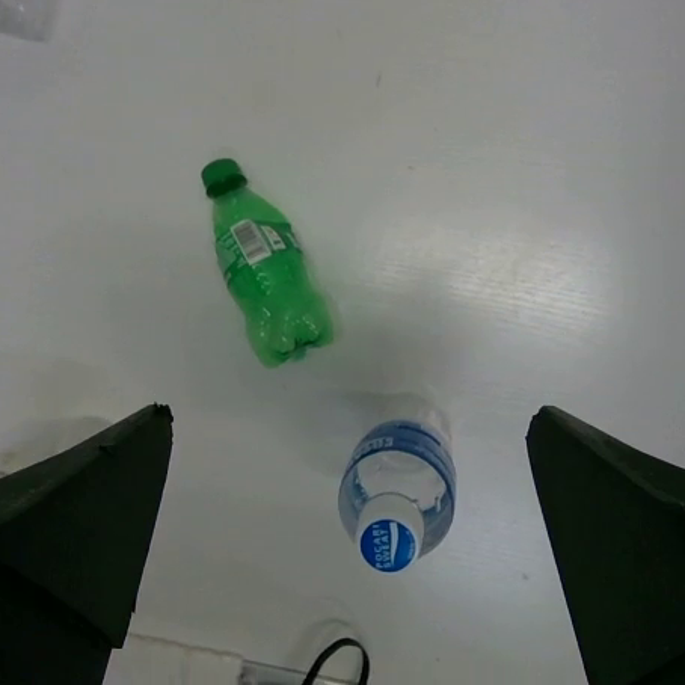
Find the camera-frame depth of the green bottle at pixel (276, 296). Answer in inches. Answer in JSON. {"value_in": 16.1}
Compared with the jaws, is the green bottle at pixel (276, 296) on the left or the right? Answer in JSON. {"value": "left"}
